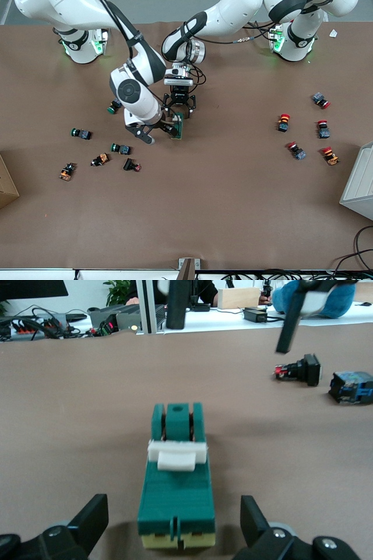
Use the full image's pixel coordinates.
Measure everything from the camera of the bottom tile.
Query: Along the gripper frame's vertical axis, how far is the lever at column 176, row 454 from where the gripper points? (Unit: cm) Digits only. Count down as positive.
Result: -4.4
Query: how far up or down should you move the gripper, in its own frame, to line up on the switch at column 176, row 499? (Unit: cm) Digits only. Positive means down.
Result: -2.1
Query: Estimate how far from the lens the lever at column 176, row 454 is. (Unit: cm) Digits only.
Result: 14.3
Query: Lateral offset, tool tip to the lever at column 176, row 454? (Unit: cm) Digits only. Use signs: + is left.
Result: -0.3
